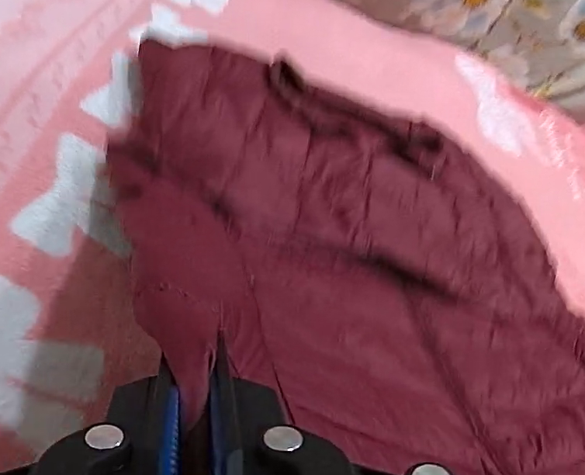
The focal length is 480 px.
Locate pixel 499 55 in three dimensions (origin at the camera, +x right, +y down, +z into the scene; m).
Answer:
(0.479, -0.390, 0.942)

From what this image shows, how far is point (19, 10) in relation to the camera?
15.64 inches

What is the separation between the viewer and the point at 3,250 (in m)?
0.247

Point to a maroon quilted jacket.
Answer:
(351, 221)

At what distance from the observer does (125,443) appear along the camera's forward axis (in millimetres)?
72

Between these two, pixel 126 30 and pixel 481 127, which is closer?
pixel 126 30

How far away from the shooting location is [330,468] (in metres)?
0.070

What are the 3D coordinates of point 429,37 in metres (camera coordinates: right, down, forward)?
(0.302, -0.407, 0.912)

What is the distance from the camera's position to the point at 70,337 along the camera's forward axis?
0.244 m

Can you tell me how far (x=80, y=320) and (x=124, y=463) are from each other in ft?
0.669

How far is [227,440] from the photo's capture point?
78mm

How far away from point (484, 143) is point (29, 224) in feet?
2.173

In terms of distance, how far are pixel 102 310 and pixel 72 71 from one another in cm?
23.2

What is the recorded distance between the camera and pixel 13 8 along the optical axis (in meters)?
0.395

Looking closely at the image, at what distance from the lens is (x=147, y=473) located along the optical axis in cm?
6.9

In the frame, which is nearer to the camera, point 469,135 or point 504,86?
point 469,135

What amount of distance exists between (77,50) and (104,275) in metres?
0.247

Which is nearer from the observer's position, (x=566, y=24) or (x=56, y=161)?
(x=56, y=161)
